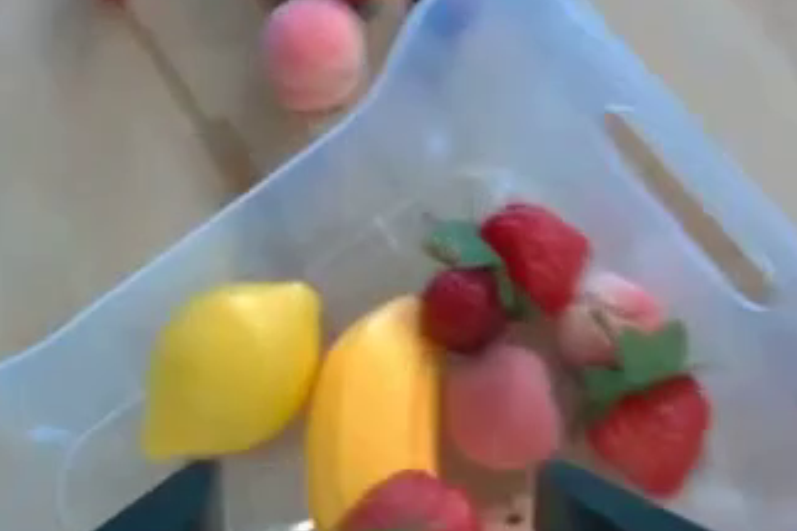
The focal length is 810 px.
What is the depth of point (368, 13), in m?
0.264
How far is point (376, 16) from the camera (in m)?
0.264
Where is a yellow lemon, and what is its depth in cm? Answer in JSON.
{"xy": [233, 366], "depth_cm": 21.0}
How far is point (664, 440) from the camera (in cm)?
20.1
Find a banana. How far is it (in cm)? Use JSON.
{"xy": [376, 413], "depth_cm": 20.6}
